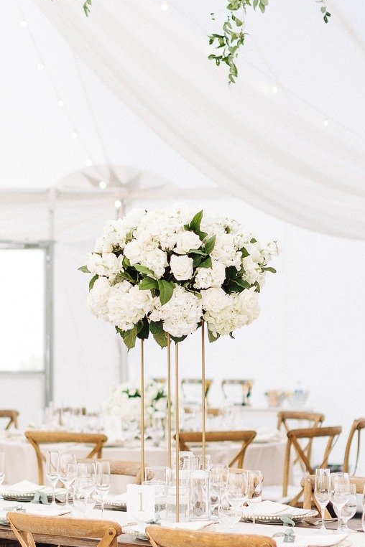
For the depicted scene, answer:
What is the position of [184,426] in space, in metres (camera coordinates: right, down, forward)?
(0.01, 0.96, 8.62)

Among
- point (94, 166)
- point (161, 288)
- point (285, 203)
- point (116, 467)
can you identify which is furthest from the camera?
point (94, 166)

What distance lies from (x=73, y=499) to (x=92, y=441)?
2.89 m

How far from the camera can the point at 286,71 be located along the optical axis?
8461 millimetres

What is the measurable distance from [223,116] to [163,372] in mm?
5159

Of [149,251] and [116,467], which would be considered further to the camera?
[116,467]

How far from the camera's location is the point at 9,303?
1199 cm

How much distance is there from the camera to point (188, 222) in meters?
4.90

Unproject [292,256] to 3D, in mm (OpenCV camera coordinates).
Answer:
(935, -144, 11840)

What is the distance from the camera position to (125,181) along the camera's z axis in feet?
37.9

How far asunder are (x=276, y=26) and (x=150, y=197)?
3.85 metres

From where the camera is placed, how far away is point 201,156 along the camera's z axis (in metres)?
6.92

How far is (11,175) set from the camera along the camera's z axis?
11.7 meters

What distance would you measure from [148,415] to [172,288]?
365 centimetres

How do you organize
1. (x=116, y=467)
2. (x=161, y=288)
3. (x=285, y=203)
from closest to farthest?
(x=161, y=288)
(x=116, y=467)
(x=285, y=203)

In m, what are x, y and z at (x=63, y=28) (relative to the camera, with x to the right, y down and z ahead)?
(-0.56, -1.15, 6.47)

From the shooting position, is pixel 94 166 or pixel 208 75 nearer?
pixel 208 75

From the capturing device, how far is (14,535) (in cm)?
479

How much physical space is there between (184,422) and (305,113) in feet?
6.99

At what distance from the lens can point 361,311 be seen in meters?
11.5

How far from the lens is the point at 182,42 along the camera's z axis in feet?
21.2

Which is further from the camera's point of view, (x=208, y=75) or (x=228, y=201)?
(x=228, y=201)

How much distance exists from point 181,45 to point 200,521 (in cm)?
248
